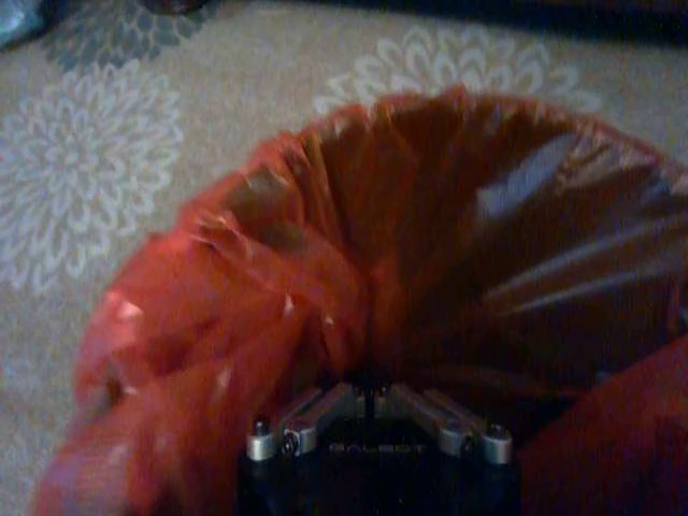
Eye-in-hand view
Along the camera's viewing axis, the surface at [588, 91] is 49 centimetres out.
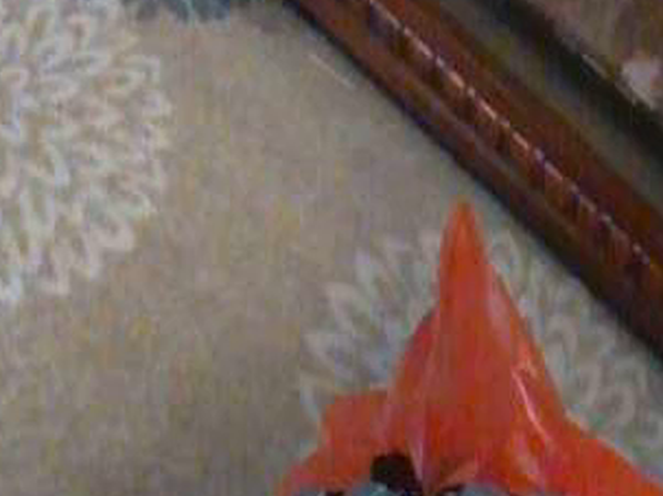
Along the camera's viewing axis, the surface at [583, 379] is 77 centimetres out.
